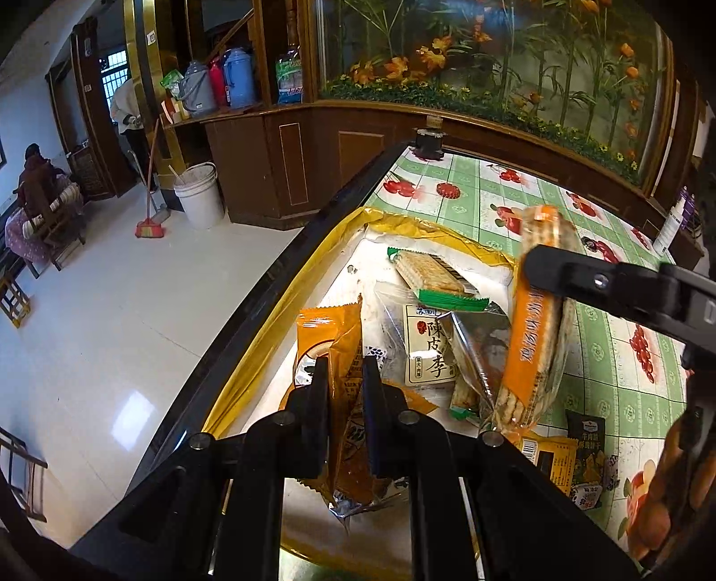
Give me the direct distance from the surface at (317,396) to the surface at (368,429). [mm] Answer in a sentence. The surface at (317,396) and the surface at (368,429) are 23 mm apart.
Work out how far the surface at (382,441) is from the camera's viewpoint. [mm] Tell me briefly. The scene depth at the surface at (382,441) is 68 mm.
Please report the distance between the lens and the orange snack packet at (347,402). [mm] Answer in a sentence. The distance between the lens and the orange snack packet at (347,402) is 106 mm.
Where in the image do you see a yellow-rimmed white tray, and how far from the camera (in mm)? (285,309), 204 mm
